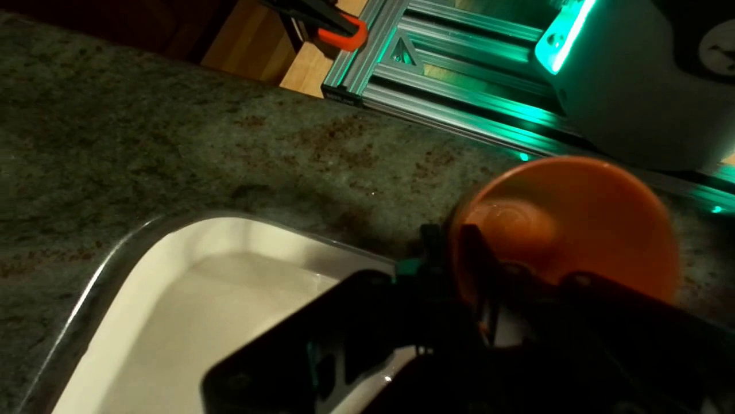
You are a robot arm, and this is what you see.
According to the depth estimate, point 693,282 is 21.7 cm from the camera.
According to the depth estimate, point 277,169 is 26.3 cm from the camera.
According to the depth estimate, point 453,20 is 36.3 cm from the camera.
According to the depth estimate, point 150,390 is 30.1 cm from the camera.
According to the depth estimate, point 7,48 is 32.1 cm from the camera.
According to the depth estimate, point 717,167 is 29.5 cm from the camera.
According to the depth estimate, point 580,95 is 29.7 cm from the camera.
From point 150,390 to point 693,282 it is 34.7 cm.
